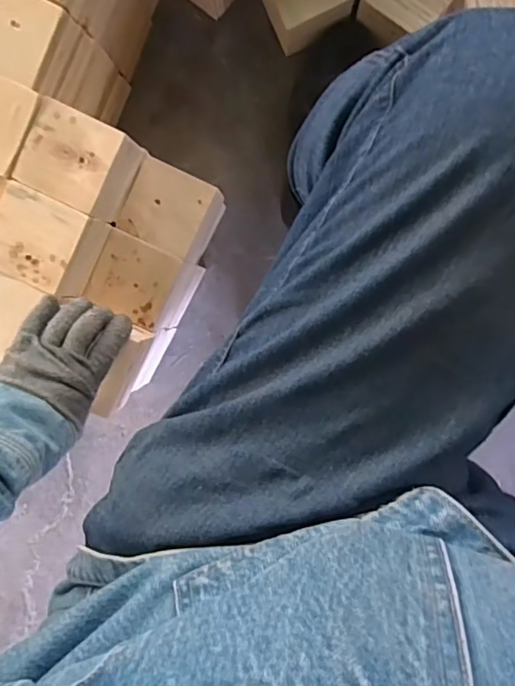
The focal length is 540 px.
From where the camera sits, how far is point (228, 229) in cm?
76.8

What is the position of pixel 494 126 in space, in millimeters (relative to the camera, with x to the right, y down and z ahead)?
(111, -102, 253)

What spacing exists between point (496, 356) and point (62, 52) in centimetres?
53.9

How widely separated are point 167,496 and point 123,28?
639 mm

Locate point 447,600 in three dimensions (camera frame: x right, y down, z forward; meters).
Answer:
(0.070, 0.094, 0.203)

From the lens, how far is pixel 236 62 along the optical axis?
0.760 m

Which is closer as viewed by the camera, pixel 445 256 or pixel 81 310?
pixel 445 256

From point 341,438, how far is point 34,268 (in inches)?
15.94

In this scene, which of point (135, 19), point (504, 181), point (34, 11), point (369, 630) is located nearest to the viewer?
point (369, 630)

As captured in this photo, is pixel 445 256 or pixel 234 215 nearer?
pixel 445 256

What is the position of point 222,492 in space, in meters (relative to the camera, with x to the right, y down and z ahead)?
(-0.020, 0.084, 0.308)

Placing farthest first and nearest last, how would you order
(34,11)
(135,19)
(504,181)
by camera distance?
(135,19) > (34,11) > (504,181)

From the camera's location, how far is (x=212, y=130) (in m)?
0.767

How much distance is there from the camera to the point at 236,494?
0.307m

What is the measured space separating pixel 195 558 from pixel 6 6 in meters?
0.572

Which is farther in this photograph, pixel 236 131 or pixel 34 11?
pixel 236 131

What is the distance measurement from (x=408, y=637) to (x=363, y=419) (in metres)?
0.126

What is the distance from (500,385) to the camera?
310mm

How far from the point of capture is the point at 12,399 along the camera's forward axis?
48.7 centimetres

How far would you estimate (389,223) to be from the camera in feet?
0.895

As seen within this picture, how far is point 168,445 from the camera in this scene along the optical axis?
332 millimetres

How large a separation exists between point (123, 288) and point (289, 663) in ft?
1.727

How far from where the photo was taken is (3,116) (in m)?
0.550
